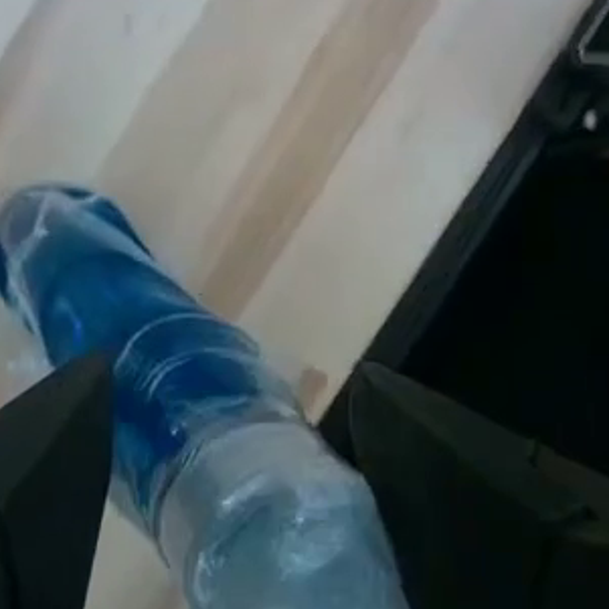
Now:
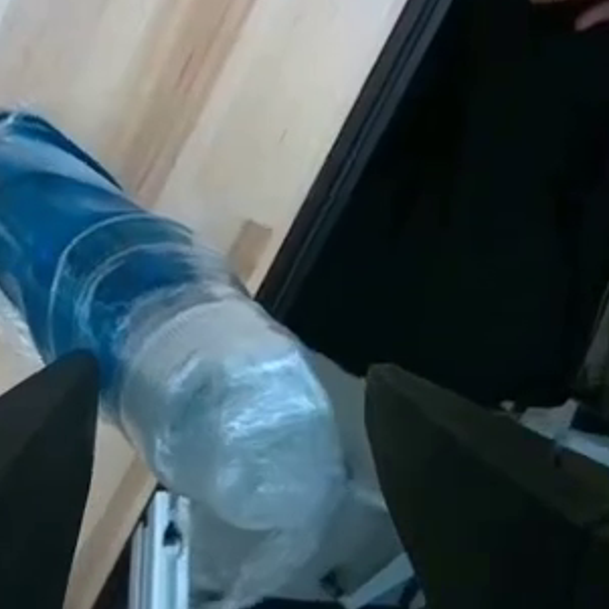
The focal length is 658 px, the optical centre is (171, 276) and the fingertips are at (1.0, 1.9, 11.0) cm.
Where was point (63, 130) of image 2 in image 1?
[134, 224]
